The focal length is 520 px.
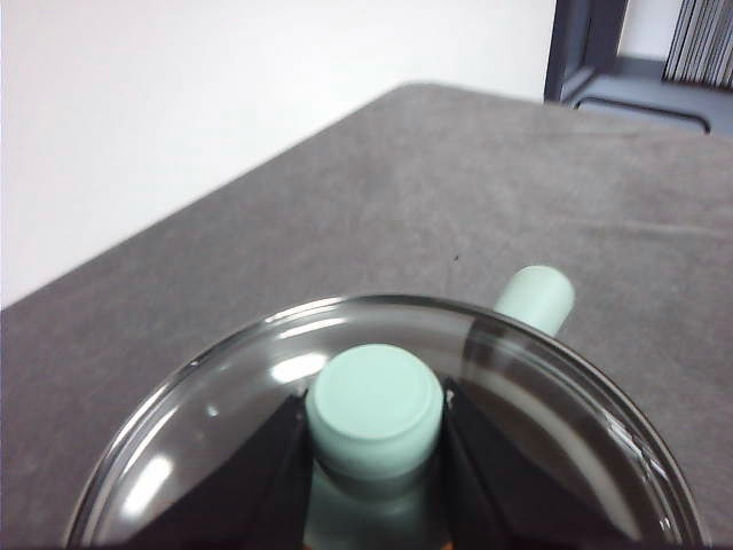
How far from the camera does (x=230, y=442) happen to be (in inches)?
6.68

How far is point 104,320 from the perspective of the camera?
1.382ft

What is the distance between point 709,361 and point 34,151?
0.532 meters

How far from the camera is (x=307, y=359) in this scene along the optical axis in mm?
191

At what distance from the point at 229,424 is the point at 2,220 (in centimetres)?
36.5

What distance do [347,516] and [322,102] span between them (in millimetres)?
631

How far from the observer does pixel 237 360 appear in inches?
7.24

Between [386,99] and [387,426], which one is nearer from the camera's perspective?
[387,426]

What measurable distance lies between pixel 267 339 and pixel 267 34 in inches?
18.85

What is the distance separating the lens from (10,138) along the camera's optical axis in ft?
1.329

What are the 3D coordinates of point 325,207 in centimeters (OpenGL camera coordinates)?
(-5.1, 7.0, -53.8)

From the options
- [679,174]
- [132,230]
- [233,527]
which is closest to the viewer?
[233,527]

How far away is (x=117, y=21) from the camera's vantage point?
43.8cm

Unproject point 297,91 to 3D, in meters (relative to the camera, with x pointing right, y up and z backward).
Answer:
(-0.094, 0.223, -0.631)

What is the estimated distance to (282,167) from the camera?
0.612 metres

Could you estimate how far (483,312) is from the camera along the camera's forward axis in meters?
0.192

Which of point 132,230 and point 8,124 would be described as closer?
point 8,124

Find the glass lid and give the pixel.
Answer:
(550, 423)
